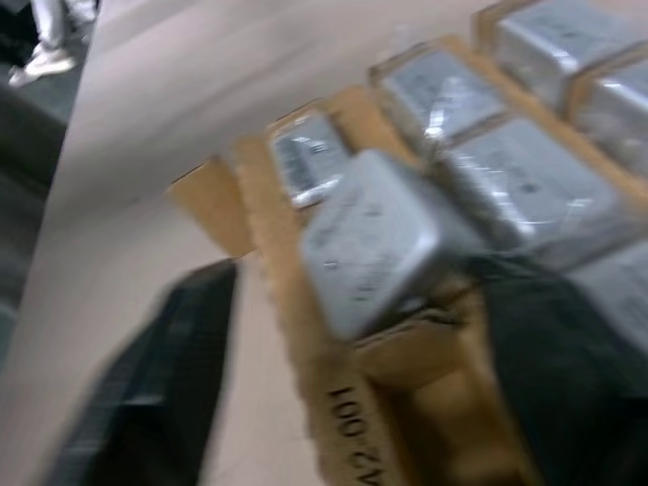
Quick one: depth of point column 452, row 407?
105 millimetres.
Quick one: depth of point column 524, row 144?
108 millimetres.
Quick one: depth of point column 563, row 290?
78 millimetres.
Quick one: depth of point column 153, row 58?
359 millimetres.
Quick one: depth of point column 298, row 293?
121 millimetres.
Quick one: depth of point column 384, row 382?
107 millimetres.
